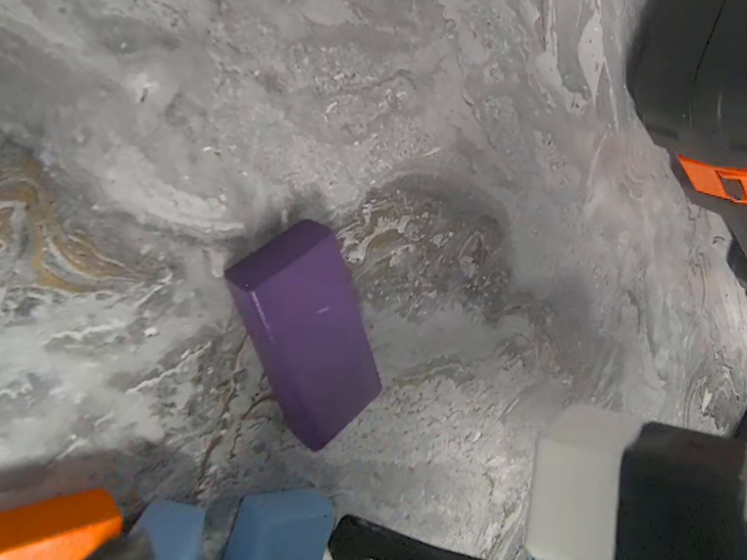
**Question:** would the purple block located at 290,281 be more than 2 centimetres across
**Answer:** Yes.

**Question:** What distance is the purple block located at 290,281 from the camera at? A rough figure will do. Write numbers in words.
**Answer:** Seventeen centimetres.

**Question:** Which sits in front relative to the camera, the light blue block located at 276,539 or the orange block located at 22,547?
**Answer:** The orange block.

